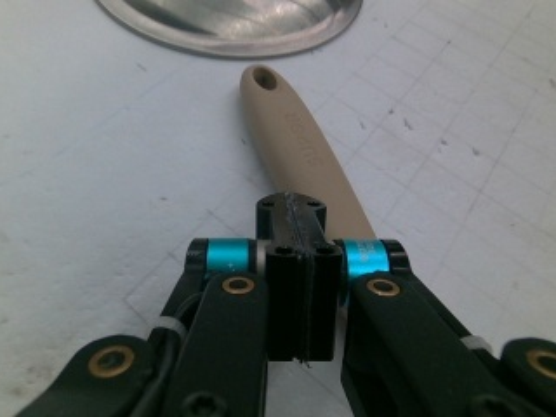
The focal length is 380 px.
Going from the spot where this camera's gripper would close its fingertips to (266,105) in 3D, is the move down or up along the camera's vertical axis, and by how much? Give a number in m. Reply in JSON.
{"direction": "up", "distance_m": 0.044}

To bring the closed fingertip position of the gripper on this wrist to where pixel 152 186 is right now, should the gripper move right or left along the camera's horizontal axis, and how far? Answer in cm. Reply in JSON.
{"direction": "left", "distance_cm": 4.6}

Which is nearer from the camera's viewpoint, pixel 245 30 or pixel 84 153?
pixel 84 153

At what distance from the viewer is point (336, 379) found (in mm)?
110

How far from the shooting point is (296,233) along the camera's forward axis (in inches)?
3.19

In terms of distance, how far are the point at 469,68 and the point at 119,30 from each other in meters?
0.170

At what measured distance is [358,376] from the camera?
7.0 cm

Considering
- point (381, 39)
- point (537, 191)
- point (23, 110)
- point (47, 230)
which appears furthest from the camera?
point (381, 39)

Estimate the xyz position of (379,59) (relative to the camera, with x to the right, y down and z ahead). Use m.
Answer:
(0.049, -0.072, 0.185)

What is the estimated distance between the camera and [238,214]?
0.131 meters

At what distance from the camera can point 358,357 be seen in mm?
69

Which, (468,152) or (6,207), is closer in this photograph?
(6,207)

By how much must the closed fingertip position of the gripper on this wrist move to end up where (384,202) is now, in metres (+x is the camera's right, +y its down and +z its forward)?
(0.038, -0.010, 0.030)

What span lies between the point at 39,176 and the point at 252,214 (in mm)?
75

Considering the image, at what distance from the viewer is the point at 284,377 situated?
0.108 meters

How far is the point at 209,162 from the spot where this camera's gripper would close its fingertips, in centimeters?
4.4

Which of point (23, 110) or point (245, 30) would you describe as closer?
point (23, 110)

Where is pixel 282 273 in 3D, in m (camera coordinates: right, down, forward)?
(0.001, 0.013, 0.074)

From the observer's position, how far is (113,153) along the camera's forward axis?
0.440ft

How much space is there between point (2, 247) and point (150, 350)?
0.088 m

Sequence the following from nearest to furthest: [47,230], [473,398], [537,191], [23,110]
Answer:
1. [473,398]
2. [47,230]
3. [23,110]
4. [537,191]

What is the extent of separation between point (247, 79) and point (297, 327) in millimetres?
102

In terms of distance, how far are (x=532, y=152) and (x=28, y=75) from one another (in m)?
0.215

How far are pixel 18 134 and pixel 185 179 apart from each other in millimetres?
64

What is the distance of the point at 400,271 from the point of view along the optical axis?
0.255ft

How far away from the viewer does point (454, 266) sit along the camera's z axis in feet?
0.445

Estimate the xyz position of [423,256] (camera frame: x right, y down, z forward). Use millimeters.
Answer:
(50, 17, 136)
